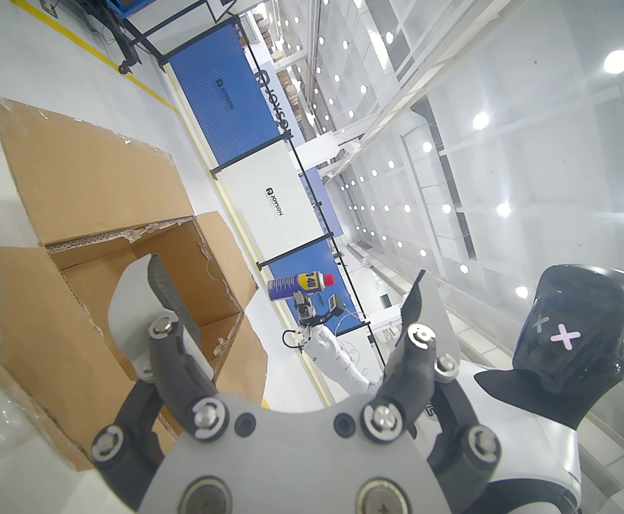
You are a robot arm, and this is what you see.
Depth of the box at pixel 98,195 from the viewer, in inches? I'd estimate 9.3 inches.
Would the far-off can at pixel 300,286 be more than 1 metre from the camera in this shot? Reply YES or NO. NO.
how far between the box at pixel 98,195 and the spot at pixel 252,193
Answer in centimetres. ~303.9 centimetres
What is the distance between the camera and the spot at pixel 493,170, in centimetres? Approximately 404.8 centimetres.
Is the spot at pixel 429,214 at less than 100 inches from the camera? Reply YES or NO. NO.
